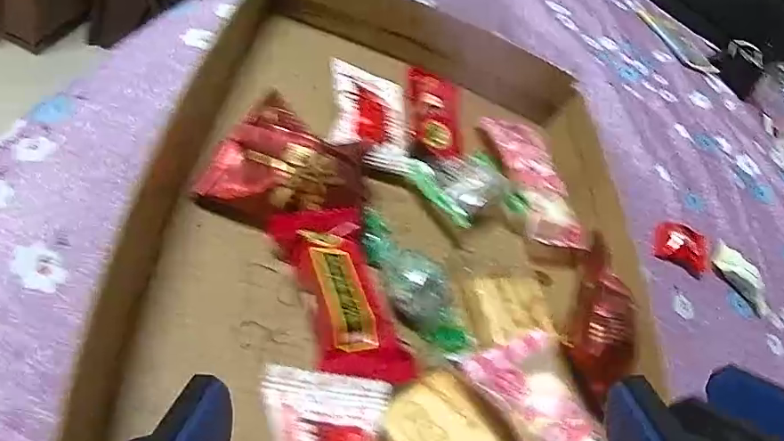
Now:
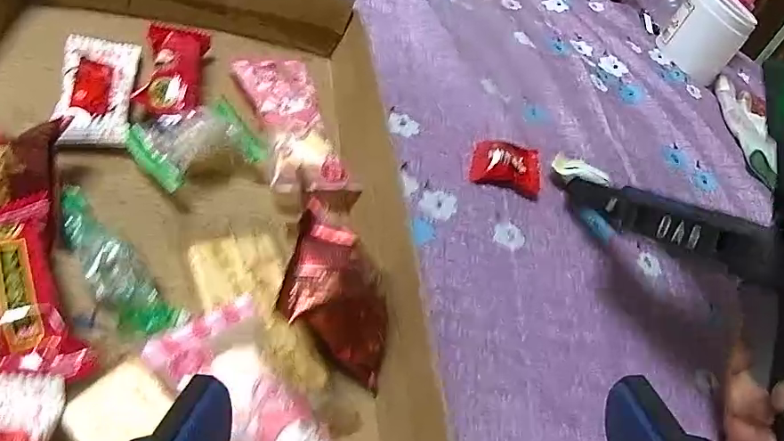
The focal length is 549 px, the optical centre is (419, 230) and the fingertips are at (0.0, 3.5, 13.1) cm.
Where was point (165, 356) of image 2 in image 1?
[485, 373]
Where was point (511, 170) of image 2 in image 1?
[687, 251]
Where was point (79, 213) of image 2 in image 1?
[381, 232]
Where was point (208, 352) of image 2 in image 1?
[521, 373]
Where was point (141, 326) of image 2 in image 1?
[443, 344]
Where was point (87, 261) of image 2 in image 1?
[396, 279]
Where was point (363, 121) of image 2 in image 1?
[591, 192]
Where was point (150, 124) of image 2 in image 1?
[429, 161]
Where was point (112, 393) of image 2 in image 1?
[430, 402]
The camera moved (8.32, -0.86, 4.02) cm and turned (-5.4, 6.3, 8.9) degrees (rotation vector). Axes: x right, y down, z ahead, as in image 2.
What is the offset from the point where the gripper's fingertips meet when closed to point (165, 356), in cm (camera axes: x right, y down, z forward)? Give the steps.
In image 1: (485, 373)
Lens distortion: too large to triangulate
Estimated depth ≈ 14.8 cm
Right of the camera ≈ -7.6 cm
Down from the camera ≈ 3.7 cm
From the fingertips = (right, down, depth) - fingertips = (-7.6, 3.7, 14.8) - (0.0, 3.5, 13.1) = (-7.6, 0.2, 1.7) cm
If I closed now, would that point be between the fingertips? no
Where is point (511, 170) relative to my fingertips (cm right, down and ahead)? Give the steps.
In image 1: (687, 251)
Lens distortion: too large to triangulate
Estimated depth ≈ 29.6 cm
Right of the camera = (x - centre x) · depth / focal length = (511 - 419) · 29.6 / 549 = 5.0 cm
Down from the camera = (y - centre y) · depth / focal length = (170 - 230) · 29.6 / 549 = -3.2 cm
From the fingertips = (right, down, depth) - fingertips = (5.0, -3.2, 29.6) - (0.0, 3.5, 13.1) = (5.0, -6.7, 16.5) cm
If I closed now, would that point be between the fingertips? no
